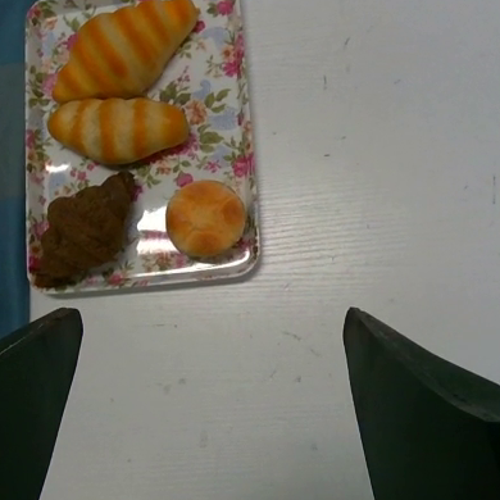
### Planning a pinch grasp on the bread seen at (204,212): how wide is it (cm)? Just the number.
6.6

### what's the real distance the floral tray seen at (201,81) to the bread seen at (204,212)
(in cm) Just the number.
14.3

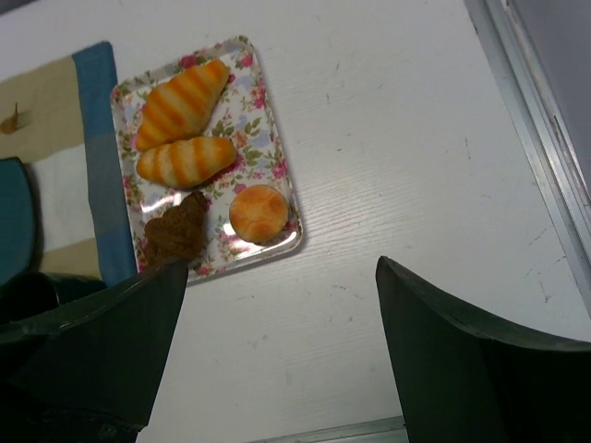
### Planning a pinch grasp on the round bun seen at (259,209): how wide is it (cm)? Just the number.
6.7

### what's the real distance the round bun seen at (259,209) to the dark teal plate seen at (17,209)
(in cm) Just the number.
36.0

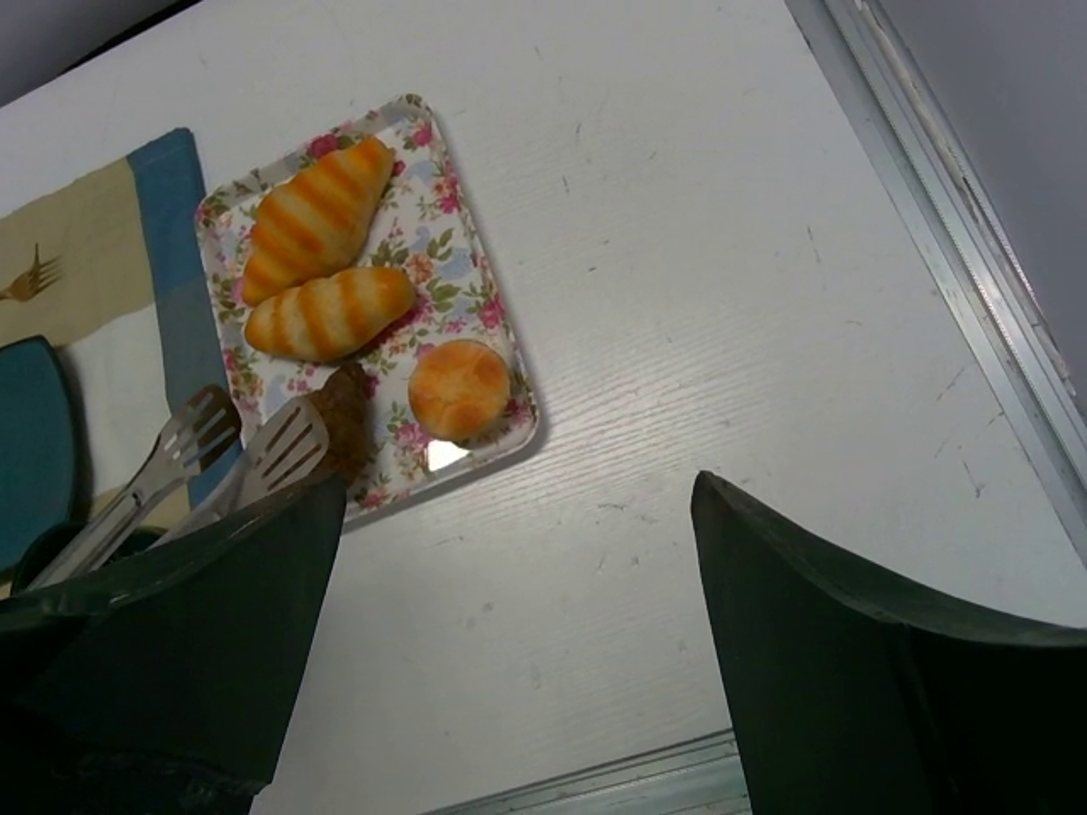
### what's the real distance the bread seen at (311,228) to the dark teal plate seen at (36,399)
(in cm) Just the number.
28.0

